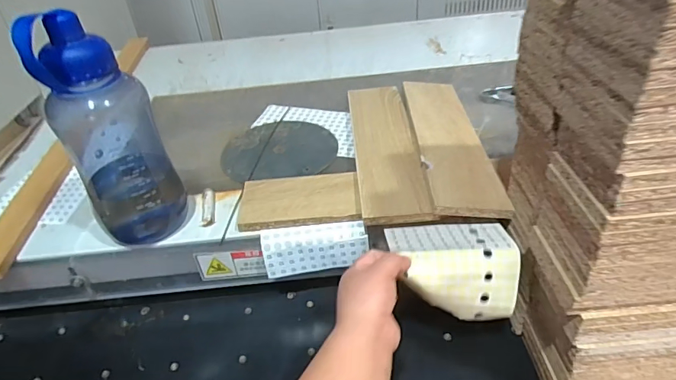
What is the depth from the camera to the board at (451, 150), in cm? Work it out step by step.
Opposite edges: (440, 84), (476, 217)
True size parallel to the image plane ≈ 20.4 cm
Size in pixels = √((476 − 440)² + (217 − 84)²) = 138 px
Focal length ≈ 450 px
Distance = focal length × true size / size in pixels = 450 × 20.4 / 138 = 66.5 cm
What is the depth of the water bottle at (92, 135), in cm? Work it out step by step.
Opposite edges: (49, 10), (163, 239)
True size parallel to the image plane ≈ 29.4 cm
Size in pixels = √((163 − 49)² + (239 − 10)²) = 256 px
Distance = focal length × true size / size in pixels = 450 × 29.4 / 256 = 51.7 cm
